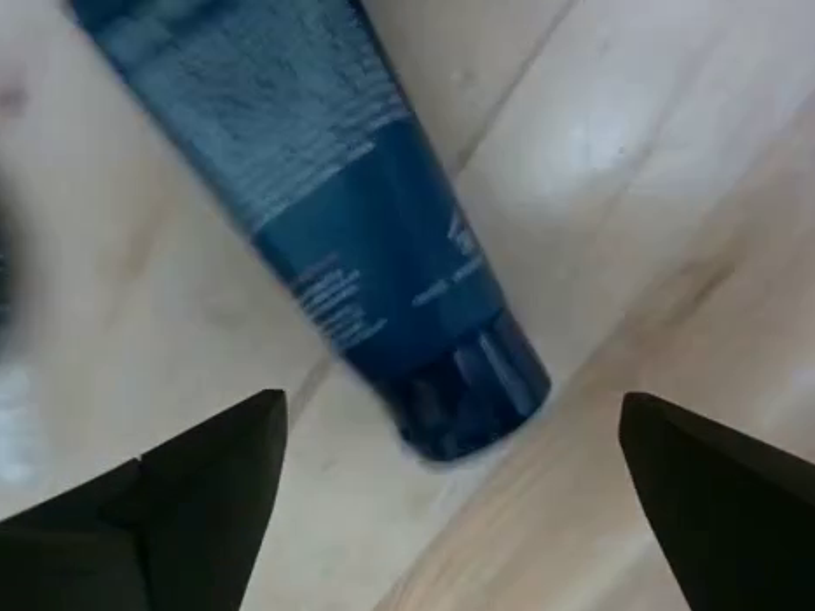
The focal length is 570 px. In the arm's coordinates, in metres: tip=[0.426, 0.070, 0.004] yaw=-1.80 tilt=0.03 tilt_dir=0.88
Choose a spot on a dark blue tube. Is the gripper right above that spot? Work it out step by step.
Dark blue tube: at (259, 77)
Going straight down, the gripper lands at: (457, 413)
Gap right in the picture ≈ -0.030 m
Gap up in the picture ≈ 0.059 m
Picture right, in the arm's axes = (cos(yaw), sin(yaw)) = (cos(-1.80), sin(-1.80)) = (-0.227, -0.974)
Picture up, in the arm's axes = (-sin(yaw), cos(yaw)) = (0.974, -0.227)
Move = gap right · picture right + gap up · picture up = -0.030 · (-0.227, -0.974) + 0.059 · (0.974, -0.227) = (0.064, 0.016) m
Goal = tip + move = (0.426, 0.070) + (0.064, 0.016) = (0.490, 0.086) m
Length of the move = √(0.064² + 0.016²) = 0.066 m
Lined up (within 0.02 m)? 0.066 ≥ 0.02, so no
